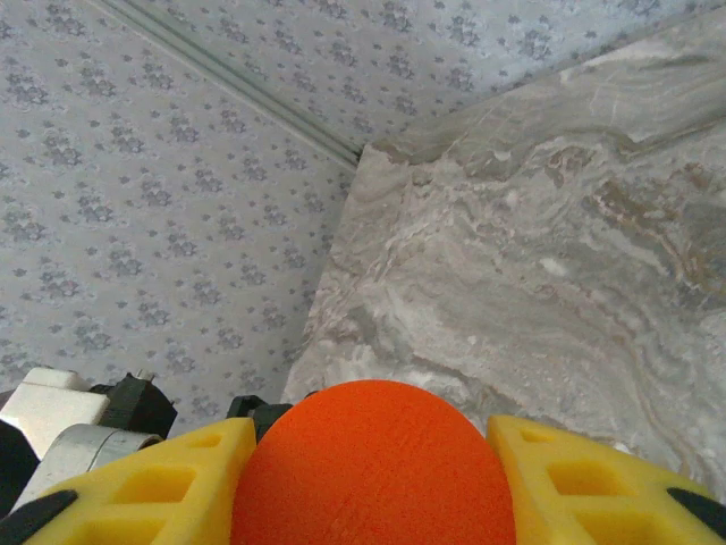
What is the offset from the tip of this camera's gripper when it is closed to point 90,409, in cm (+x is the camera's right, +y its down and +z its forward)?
(-7.6, 0.2, 2.7)

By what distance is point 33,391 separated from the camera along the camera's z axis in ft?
0.409

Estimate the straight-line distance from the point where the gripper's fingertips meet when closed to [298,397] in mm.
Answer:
631

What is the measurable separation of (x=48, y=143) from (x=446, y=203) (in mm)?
554

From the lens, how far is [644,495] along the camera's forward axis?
0.215ft

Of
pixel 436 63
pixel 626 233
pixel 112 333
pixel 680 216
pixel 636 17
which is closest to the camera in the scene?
pixel 680 216

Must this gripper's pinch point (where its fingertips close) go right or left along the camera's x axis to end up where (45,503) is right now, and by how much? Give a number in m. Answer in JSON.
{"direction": "left", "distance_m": 0.046}

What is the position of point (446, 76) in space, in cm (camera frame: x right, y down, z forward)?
(11.6, -27.7, 62.3)

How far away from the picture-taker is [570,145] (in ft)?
1.569

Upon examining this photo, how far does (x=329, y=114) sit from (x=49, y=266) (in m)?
0.504

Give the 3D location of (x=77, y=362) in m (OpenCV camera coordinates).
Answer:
(-0.405, 0.127, 0.620)

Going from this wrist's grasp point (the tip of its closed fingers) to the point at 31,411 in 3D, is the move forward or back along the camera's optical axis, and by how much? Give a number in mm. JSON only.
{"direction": "forward", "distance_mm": 28}

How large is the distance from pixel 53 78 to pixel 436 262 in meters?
0.587

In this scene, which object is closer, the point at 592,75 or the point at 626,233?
the point at 626,233

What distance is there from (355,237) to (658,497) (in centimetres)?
69.0

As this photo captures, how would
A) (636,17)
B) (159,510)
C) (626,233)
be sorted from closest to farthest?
(159,510) → (626,233) → (636,17)

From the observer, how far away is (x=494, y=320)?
47.0 centimetres

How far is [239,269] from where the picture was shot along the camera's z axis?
0.766m

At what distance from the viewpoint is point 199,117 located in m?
0.728

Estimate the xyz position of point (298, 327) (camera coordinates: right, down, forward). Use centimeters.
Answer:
(-12.3, 10.2, 83.3)

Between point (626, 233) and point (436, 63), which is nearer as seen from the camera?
point (626, 233)

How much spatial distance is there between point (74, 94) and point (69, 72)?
0.032 m

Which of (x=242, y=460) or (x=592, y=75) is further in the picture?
(x=592, y=75)

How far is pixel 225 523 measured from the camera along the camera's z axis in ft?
0.233

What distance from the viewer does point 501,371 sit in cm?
44.0

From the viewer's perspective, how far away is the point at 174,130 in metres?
0.705

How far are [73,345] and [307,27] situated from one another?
0.554 metres
